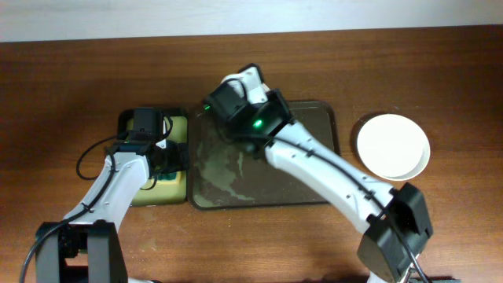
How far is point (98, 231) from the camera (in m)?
0.436
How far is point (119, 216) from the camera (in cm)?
51.4
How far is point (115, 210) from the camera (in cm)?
49.8
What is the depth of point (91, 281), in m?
0.434
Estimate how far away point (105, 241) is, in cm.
43.1
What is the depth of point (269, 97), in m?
0.680
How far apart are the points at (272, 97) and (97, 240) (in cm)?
39.0
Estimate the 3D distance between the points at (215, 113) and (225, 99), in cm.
3.6
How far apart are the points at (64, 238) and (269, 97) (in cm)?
40.7
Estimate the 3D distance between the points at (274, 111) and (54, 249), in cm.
34.6
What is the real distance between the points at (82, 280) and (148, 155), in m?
0.233
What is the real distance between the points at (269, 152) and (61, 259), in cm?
31.3
